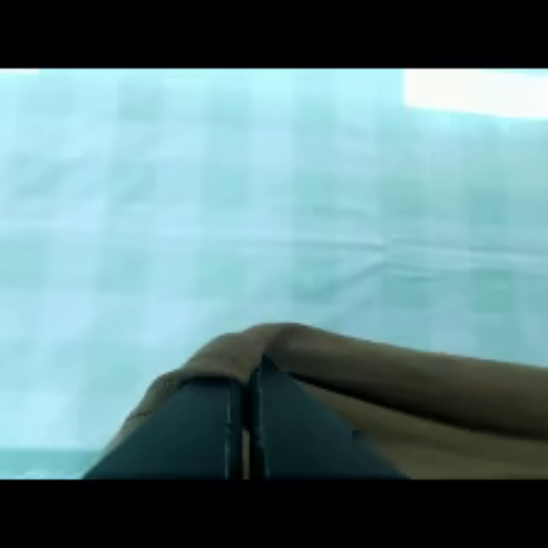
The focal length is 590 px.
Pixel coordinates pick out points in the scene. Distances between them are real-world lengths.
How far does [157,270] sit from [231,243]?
0.209 feet

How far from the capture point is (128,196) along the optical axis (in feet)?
1.587

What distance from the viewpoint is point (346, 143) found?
51.9 cm

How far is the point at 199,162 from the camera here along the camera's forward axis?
50.0 cm

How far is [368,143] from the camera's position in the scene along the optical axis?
52.1cm

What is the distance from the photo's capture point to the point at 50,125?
0.492 metres

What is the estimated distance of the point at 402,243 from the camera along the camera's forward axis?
499 millimetres

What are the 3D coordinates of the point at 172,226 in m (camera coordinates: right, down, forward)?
(-0.068, -0.047, 0.481)

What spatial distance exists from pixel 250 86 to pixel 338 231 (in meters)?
0.151

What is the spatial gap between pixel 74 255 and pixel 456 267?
0.315 meters

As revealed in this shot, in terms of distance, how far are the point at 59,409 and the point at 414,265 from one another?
1.000 ft

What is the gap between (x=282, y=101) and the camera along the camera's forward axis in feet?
1.704

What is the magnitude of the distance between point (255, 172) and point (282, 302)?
0.116 metres

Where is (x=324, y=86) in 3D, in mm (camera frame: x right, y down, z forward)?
(62, -176, 527)

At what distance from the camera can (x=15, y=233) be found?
0.465m

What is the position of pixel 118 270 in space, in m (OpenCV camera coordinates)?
(-0.108, -0.010, 0.466)

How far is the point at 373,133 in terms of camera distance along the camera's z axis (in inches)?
20.63

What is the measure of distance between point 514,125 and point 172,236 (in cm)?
32.6
